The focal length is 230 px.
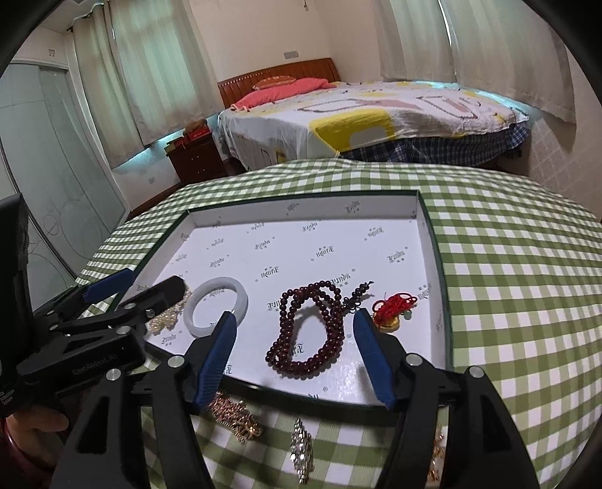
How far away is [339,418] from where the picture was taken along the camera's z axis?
0.120 m

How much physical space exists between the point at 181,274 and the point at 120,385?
0.761ft

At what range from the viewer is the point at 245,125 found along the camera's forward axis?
3.205 ft

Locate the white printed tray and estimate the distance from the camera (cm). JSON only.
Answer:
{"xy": [438, 263], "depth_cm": 14.7}

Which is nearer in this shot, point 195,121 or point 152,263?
point 152,263

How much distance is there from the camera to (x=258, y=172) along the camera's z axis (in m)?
0.456

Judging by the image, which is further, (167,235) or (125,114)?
(125,114)

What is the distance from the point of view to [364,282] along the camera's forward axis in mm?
193

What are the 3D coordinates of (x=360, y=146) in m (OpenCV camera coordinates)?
(0.156, -0.259, 0.475)

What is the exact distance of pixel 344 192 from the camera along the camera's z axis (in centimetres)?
24.5

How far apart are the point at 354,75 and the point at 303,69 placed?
572 millimetres

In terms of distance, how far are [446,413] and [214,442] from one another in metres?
0.160

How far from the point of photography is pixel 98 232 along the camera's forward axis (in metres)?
1.393

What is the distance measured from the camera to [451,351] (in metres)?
0.099

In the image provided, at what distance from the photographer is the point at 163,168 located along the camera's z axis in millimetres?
2056

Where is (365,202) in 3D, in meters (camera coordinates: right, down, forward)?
(0.081, -0.062, 0.245)

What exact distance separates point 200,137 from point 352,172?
6.436ft

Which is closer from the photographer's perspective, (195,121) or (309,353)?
(309,353)
